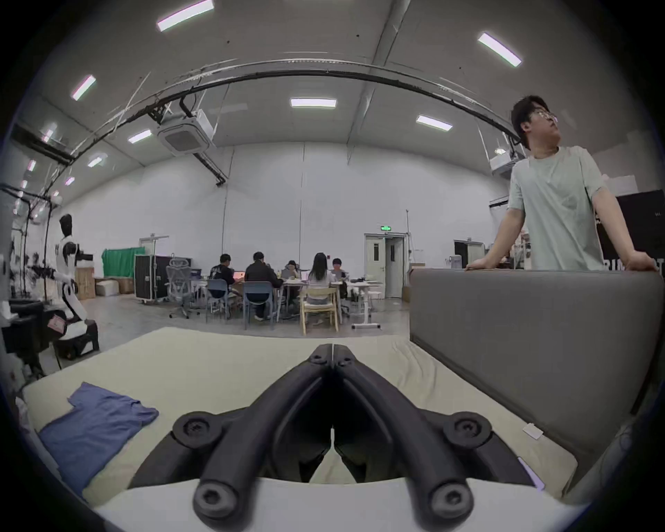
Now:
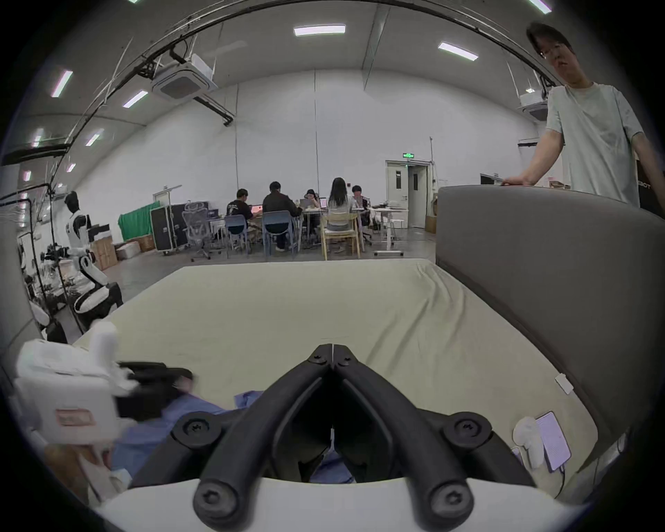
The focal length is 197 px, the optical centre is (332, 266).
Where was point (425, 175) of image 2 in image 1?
[402, 246]
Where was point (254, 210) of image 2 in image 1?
[236, 276]
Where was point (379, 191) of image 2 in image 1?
[358, 263]
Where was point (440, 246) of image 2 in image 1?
[413, 322]
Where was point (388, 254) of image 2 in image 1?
[365, 327]
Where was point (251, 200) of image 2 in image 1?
[234, 266]
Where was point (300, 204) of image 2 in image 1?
[281, 275]
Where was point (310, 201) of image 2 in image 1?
[290, 272]
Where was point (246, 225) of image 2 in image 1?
[227, 291]
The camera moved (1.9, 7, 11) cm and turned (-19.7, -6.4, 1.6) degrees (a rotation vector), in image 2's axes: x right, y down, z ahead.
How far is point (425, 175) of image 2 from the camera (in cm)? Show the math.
In image 1: (402, 246)
Lens distortion: too large to triangulate
Depth ~ 563.8 cm
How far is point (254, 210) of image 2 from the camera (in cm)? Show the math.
In image 1: (236, 276)
Lens distortion: too large to triangulate
Depth ~ 379.6 cm
